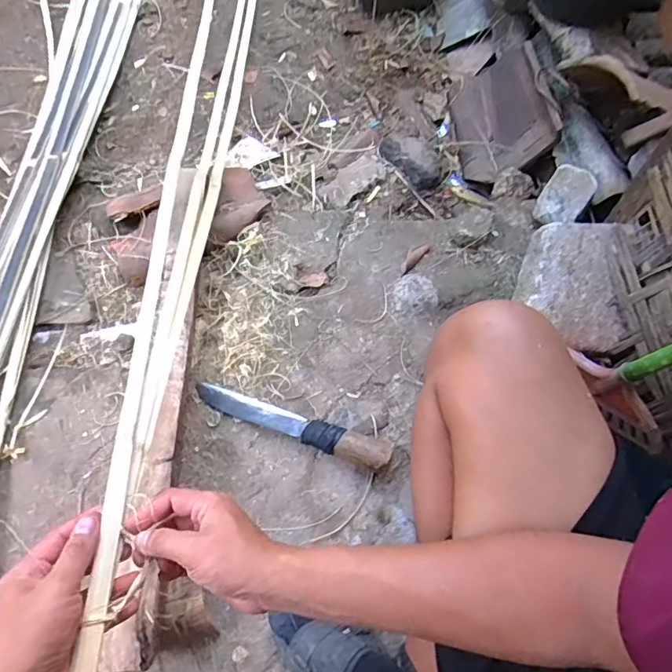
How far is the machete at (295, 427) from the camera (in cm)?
73.1
